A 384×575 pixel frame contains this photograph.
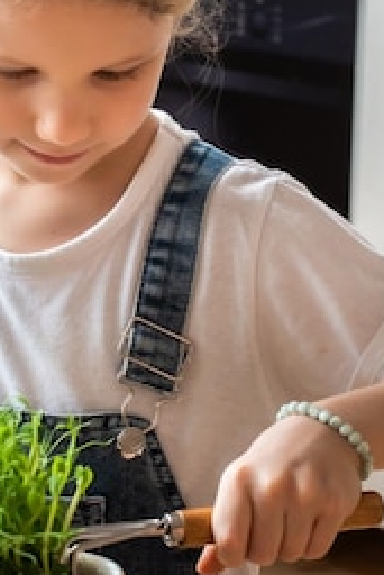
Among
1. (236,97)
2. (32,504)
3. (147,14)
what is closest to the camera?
(32,504)

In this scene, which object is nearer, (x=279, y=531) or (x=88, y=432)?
(x=279, y=531)

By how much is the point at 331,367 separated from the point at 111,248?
200 mm

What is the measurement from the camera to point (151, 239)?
1.47 metres

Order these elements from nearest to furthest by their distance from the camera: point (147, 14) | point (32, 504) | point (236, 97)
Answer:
point (32, 504) → point (147, 14) → point (236, 97)

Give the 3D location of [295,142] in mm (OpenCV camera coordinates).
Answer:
(160, -224, 3040)

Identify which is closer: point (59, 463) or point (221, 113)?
point (59, 463)

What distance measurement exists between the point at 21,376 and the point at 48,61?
1.04 ft

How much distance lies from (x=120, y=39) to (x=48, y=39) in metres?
0.05

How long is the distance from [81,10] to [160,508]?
392 mm

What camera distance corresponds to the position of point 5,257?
151cm

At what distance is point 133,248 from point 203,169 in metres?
0.08

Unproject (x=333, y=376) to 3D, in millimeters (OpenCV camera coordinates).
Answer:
(100, 63, 1400)

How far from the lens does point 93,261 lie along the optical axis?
1486 mm

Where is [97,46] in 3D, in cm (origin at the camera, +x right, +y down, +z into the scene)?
(-6, -16, 127)

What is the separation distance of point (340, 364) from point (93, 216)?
24 centimetres

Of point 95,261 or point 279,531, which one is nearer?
point 279,531

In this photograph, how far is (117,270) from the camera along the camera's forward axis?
1.48 meters

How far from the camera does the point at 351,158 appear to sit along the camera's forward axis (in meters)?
2.98

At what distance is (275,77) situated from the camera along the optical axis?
9.89 feet

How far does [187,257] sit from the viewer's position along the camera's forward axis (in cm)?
145

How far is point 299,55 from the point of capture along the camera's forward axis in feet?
9.78

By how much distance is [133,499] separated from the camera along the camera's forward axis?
4.78 feet
